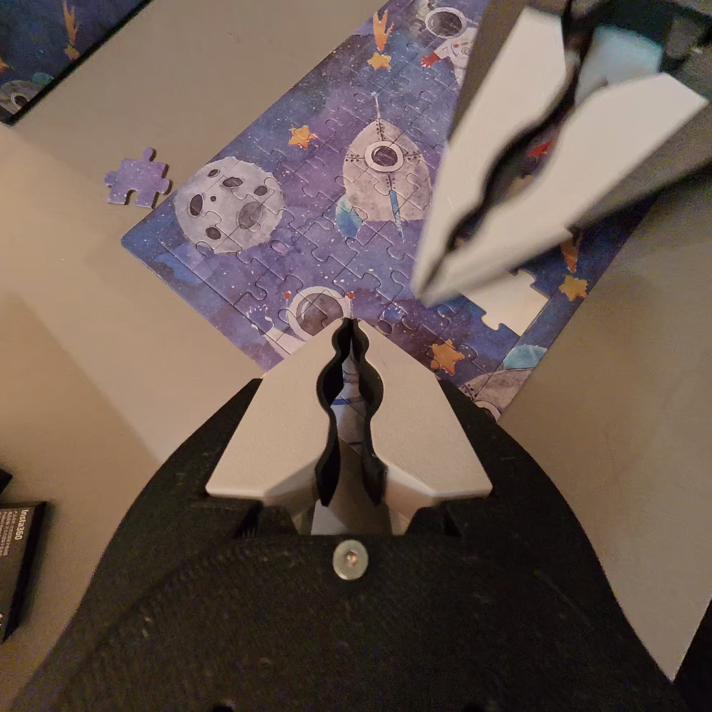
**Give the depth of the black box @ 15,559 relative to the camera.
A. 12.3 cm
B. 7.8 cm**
A. 12.3 cm

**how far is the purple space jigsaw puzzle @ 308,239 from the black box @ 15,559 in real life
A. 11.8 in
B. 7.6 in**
B. 7.6 in

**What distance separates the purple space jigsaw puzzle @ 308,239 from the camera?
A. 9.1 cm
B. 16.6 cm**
B. 16.6 cm

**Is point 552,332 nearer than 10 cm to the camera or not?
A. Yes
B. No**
B. No

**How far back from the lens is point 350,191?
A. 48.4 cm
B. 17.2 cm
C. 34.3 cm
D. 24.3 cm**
B. 17.2 cm

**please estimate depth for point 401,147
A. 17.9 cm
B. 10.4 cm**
A. 17.9 cm

